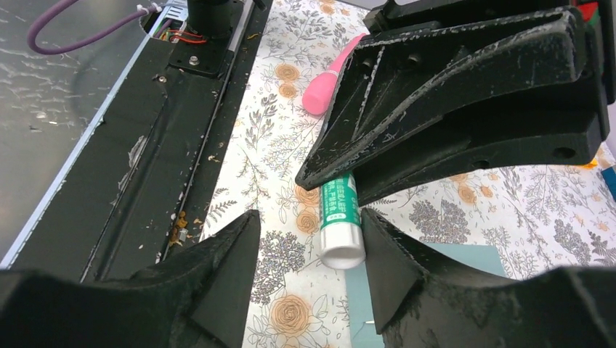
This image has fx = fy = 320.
Prompt: Can I get the width of the glue stick at (343, 253), in inches? Number only.
Response: 0.7

Prompt: Who's farther from the camera here, the envelope at (480, 257) or the glue stick at (343, 253)?
Response: envelope

Prompt: What's the overall length of the glue stick at (343, 253), in inches? Number only.
Response: 1.6

